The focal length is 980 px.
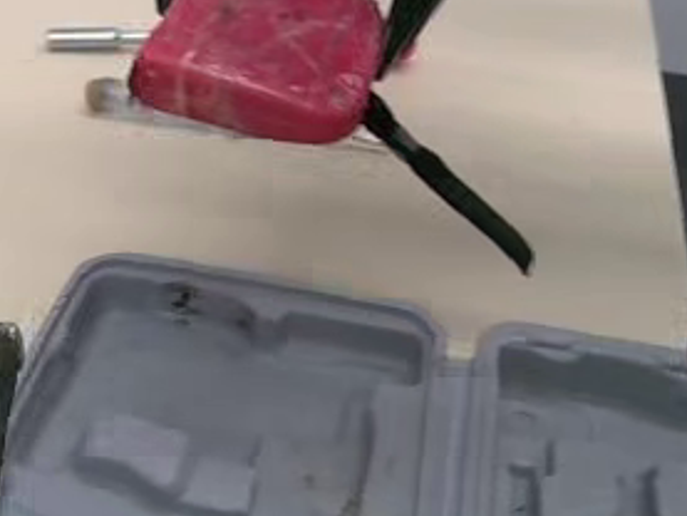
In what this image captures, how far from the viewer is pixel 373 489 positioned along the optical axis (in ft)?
0.865

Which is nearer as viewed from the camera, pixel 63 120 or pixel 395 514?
pixel 395 514

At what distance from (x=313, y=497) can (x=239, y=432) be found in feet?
0.098

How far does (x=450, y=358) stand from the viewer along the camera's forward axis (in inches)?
11.70

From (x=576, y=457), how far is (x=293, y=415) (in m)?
0.081

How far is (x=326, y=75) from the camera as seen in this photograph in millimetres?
220

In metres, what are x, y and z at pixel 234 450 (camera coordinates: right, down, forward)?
(-0.031, 0.054, 0.273)

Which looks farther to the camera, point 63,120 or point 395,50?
point 63,120

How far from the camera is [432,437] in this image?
27.4 cm

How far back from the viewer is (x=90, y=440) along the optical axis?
0.269 metres

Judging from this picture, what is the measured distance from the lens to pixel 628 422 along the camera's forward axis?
293mm

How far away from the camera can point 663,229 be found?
382mm

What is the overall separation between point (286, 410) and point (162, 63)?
115 millimetres

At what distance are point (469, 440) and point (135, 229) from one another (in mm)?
149

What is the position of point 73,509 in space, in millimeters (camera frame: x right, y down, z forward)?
(-70, 66, 251)

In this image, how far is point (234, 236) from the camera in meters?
0.355

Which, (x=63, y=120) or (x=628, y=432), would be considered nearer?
(x=628, y=432)

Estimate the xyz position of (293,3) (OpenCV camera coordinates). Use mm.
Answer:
(-12, -61, 233)

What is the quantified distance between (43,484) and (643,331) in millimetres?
201

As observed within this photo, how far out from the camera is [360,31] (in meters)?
0.231
